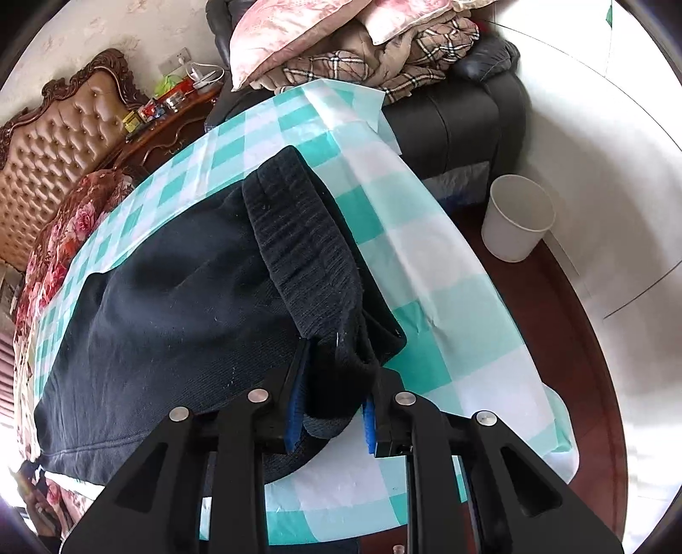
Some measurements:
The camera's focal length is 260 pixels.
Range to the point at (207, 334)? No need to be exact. 16 cm
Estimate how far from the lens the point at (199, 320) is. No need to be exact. 17 cm
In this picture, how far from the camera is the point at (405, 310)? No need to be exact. 16 cm
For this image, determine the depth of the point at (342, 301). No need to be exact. 13 cm
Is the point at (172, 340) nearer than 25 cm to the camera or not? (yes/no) yes
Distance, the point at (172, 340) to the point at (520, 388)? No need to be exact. 25 cm
